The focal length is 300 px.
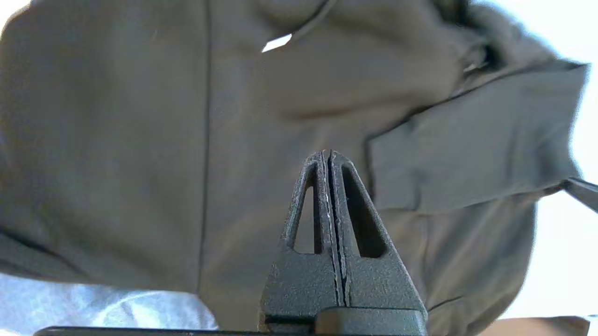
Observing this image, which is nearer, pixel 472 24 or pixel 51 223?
pixel 51 223

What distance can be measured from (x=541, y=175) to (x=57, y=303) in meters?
0.586

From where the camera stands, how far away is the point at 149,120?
0.209 m

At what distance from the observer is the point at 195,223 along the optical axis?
0.742 feet

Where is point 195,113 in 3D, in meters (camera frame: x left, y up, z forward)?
(0.077, 0.042, 0.220)

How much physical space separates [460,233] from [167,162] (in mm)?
360

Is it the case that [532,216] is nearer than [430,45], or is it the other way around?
[430,45]

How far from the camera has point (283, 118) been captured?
25.9cm

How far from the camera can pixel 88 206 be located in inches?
7.99

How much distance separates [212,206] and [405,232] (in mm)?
232

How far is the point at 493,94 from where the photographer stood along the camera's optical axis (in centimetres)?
39.2

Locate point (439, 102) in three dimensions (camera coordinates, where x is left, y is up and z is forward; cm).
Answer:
(-15.7, 7.6, 33.8)

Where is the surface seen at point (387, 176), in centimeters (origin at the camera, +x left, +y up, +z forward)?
(-9.7, -0.7, 33.2)

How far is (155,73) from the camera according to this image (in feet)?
0.675

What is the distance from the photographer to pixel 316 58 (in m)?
0.249

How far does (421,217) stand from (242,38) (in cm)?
28.4

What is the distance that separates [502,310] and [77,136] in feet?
1.889

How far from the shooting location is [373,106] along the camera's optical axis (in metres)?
0.293

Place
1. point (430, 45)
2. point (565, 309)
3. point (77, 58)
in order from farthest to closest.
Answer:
point (565, 309)
point (430, 45)
point (77, 58)

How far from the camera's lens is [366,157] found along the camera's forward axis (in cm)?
31.7

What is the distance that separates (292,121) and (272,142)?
26 millimetres

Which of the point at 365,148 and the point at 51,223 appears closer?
the point at 51,223

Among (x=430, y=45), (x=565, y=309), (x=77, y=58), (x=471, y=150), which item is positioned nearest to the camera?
(x=77, y=58)
